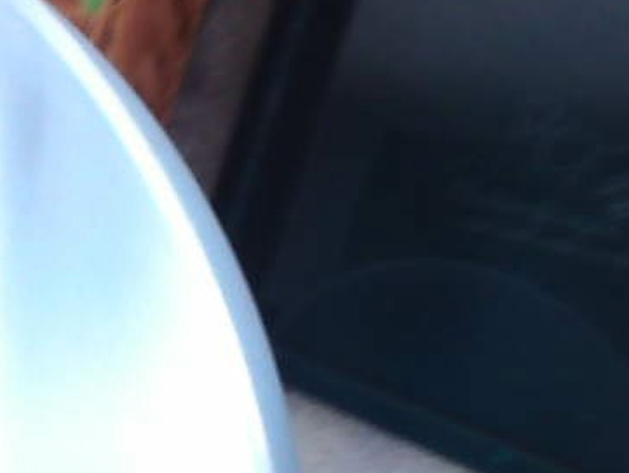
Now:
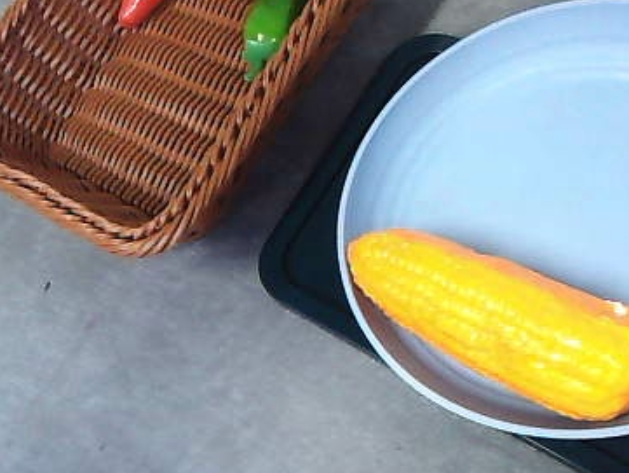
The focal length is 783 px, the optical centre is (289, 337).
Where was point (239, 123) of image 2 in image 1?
hidden
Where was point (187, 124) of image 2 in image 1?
hidden
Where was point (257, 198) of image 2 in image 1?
hidden
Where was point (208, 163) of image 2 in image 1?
hidden
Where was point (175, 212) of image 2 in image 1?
hidden
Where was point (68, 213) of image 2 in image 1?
out of view
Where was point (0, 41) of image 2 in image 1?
out of view
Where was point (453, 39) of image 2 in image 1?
out of view
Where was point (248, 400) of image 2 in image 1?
out of view
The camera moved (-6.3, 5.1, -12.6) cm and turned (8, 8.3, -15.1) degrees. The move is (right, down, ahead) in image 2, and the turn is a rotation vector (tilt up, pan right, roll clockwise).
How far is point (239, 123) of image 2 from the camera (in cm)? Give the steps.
In image 1: hidden, so can't triangulate
Estimated depth ~ 36.1 cm
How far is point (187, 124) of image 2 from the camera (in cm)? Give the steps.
In image 1: hidden, so can't triangulate
Estimated depth ~ 44.1 cm
